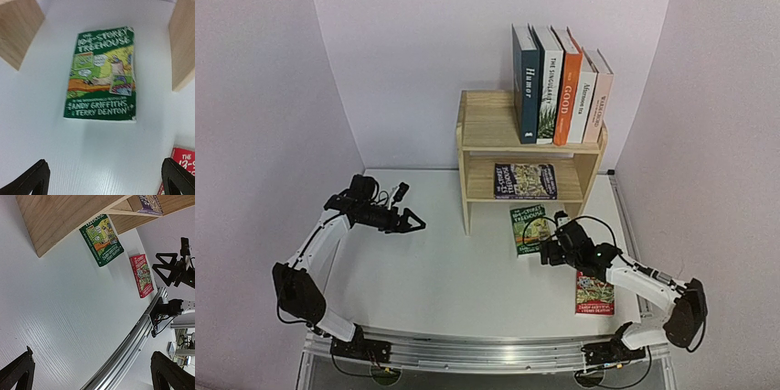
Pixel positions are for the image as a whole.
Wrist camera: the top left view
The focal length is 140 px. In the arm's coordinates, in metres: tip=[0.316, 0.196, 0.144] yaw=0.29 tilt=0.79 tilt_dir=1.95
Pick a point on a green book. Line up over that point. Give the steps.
Green book: at (101, 75)
Where the gripper would land: (114, 153)
Offset right in the picture ≈ -0.018 m
Offset up in the picture ≈ 0.142 m
Picture right, in the arm's axes = (cos(yaw), sin(yaw)) = (cos(0.29), sin(0.29)) = (0.958, 0.286)
Picture up, in the arm's axes = (-sin(yaw), cos(yaw)) = (-0.286, 0.958)
Move = offset right × picture right + offset up × picture up = -0.018 × (0.958, 0.286) + 0.142 × (-0.286, 0.958) = (-0.058, 0.131) m
Goal = tip + move = (0.316, 0.196) + (-0.058, 0.131) = (0.258, 0.327) m
Length of the move = √((-0.058)² + 0.131²) = 0.143 m
Lined up already (within 0.02 m)? 0.143 ≥ 0.02, so no
